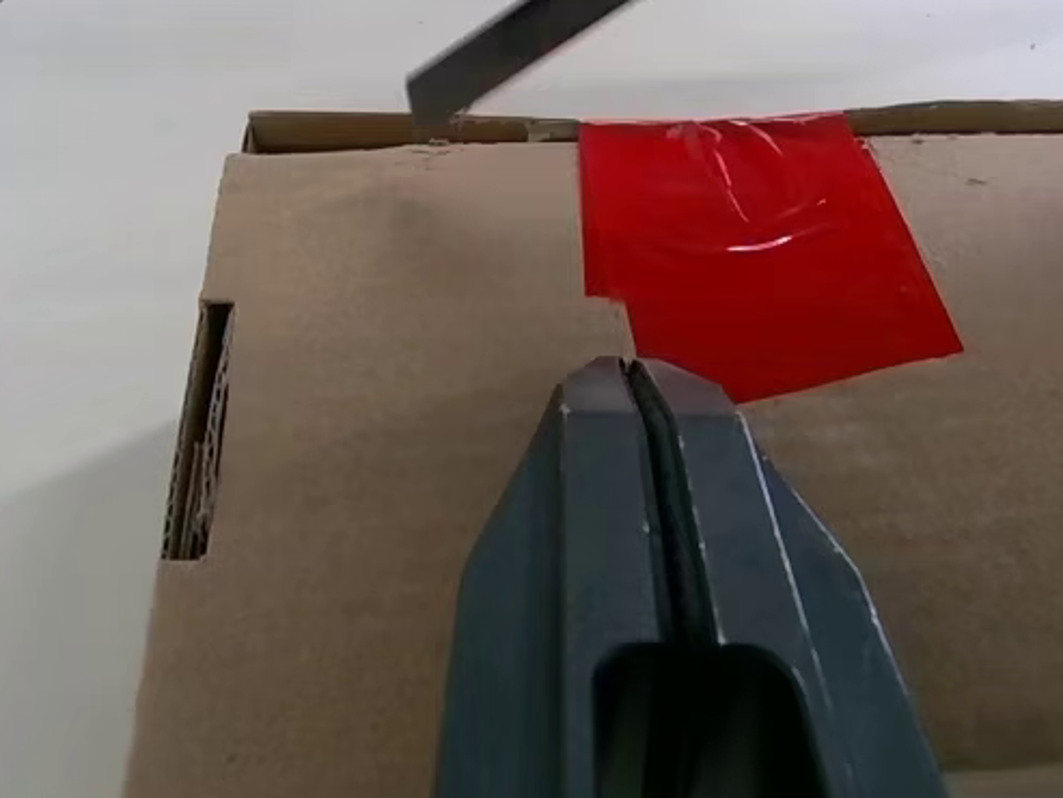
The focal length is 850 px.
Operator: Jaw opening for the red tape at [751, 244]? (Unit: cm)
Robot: 5.0 centimetres
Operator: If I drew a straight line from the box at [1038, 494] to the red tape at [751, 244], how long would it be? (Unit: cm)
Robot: 5.2 centimetres
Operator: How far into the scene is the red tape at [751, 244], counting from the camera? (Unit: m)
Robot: 0.128 metres
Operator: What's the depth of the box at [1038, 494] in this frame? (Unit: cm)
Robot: 10.1 centimetres
